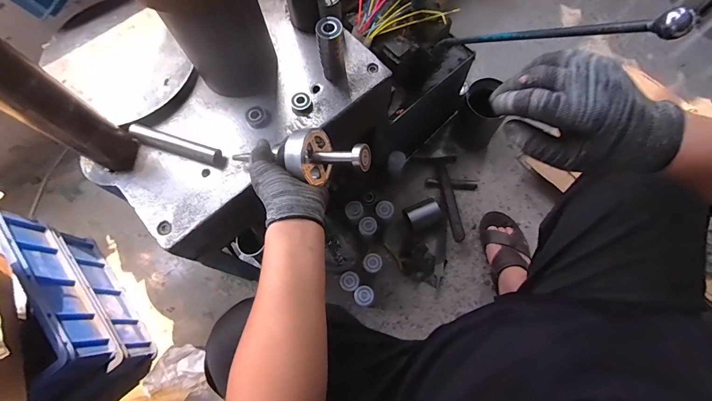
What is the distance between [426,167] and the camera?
996 millimetres

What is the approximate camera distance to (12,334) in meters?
0.637

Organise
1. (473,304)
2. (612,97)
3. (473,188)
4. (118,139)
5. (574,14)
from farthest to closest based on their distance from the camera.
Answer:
1. (574,14)
2. (473,188)
3. (473,304)
4. (118,139)
5. (612,97)

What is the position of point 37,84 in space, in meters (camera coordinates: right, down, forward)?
(-0.360, -0.130, 0.401)

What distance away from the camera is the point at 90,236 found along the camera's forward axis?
0.982m

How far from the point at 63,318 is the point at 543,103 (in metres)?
0.878

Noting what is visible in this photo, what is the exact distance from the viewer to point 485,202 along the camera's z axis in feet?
3.234

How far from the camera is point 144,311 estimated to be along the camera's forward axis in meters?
0.912

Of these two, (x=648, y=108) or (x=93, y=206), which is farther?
(x=93, y=206)

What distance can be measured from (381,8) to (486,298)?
720mm

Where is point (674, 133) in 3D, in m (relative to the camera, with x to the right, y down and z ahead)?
(0.279, -0.058, 0.310)

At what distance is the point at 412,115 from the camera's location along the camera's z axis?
100.8 cm

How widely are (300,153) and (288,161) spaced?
0.021 metres

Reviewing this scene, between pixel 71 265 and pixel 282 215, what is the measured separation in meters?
0.709

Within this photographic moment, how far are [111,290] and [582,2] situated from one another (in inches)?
66.15

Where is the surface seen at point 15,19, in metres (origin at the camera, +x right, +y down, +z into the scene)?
(-0.760, -0.403, 0.791)

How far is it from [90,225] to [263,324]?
0.892m

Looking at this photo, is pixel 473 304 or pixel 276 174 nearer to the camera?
pixel 276 174

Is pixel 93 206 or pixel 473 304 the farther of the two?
pixel 93 206

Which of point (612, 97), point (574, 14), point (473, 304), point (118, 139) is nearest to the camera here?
point (612, 97)

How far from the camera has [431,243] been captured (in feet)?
3.093

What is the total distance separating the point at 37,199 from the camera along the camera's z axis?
1019mm

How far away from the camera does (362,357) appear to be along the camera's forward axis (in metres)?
0.535
